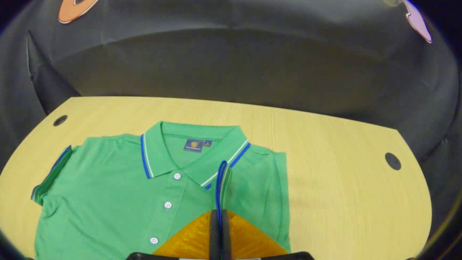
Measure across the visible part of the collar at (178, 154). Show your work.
Actual size: about 15.2 cm
Edges: (141, 152), (239, 158)
Size in the image = sqrt((239 - 141)^2 + (158 - 152)^2) = 98 px
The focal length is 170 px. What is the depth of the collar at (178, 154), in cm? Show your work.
Depth = focal length * actual size / size in the image = 170 * 15.2 / 98 = 26.4 cm
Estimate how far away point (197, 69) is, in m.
0.33
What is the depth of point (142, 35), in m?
0.27
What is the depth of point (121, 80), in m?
0.37
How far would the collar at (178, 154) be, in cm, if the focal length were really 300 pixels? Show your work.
Depth = focal length * actual size / size in the image = 300 * 15.2 / 98 = 46.5 cm
